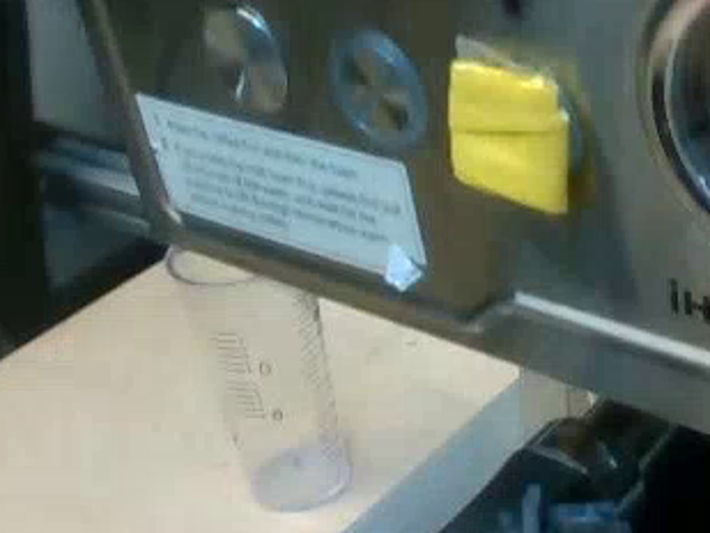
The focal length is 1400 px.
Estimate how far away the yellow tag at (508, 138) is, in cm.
20.3
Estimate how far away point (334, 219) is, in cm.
23.3
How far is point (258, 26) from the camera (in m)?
0.220
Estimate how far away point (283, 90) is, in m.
0.223
